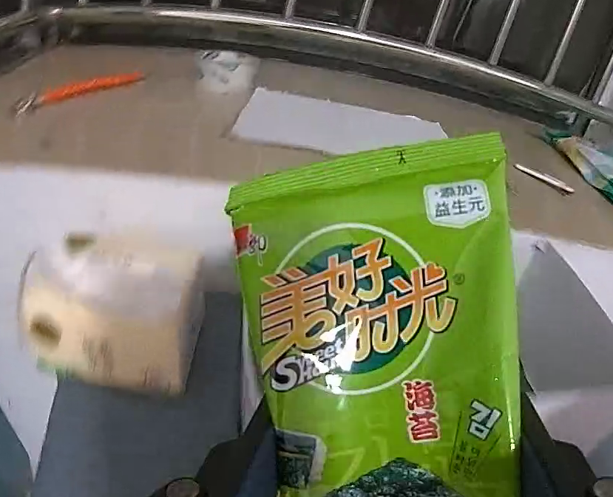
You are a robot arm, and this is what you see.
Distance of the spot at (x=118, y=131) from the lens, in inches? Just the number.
17.4
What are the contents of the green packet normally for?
Eating as a snack
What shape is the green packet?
The green packet is roughly rectangular.
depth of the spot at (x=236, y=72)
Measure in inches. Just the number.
22.9
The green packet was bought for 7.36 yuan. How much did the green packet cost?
The green packet cost 7.36 yuan.
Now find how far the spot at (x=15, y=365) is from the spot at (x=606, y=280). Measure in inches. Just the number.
29.7
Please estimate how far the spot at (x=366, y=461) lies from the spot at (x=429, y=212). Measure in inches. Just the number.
2.4
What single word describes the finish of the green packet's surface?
Shiny
